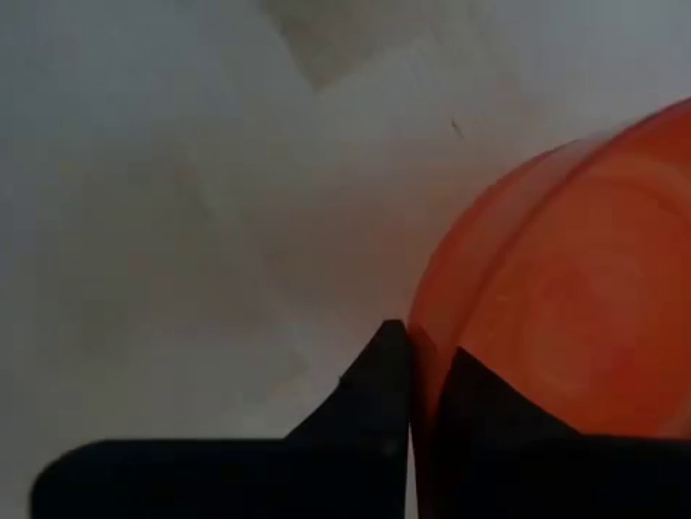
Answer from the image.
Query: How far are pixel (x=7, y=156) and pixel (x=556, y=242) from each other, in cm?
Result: 13.5 centimeters.
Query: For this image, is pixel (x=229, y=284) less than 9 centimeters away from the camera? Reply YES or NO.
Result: NO.
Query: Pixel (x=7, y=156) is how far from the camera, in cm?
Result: 10.9 centimeters.
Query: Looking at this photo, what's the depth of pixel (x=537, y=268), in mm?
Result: 125 millimeters.
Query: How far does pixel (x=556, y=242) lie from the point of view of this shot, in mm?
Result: 124 millimeters.
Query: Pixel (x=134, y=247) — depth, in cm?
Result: 11.9 centimeters.
